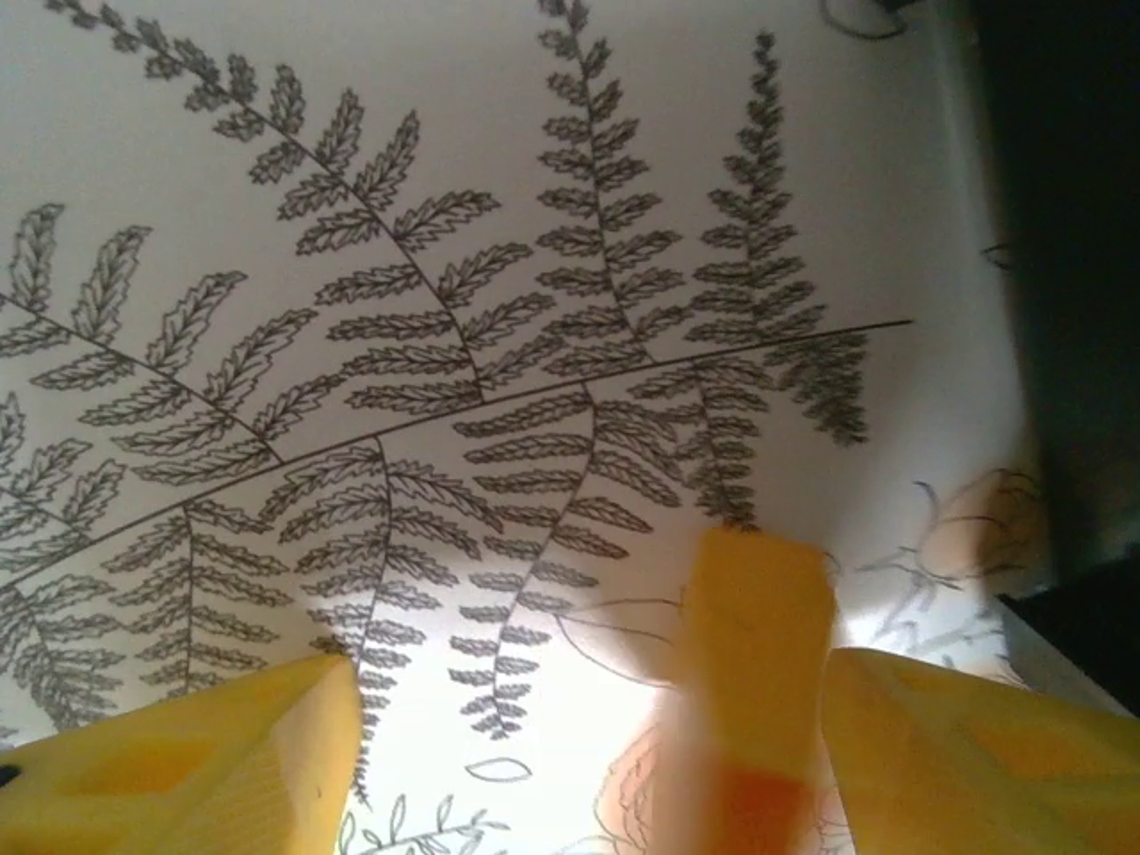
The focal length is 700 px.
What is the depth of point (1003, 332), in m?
0.086
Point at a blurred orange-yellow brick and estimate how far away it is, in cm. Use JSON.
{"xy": [757, 615], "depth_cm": 9.0}
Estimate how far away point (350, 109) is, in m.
0.069
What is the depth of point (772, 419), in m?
0.087
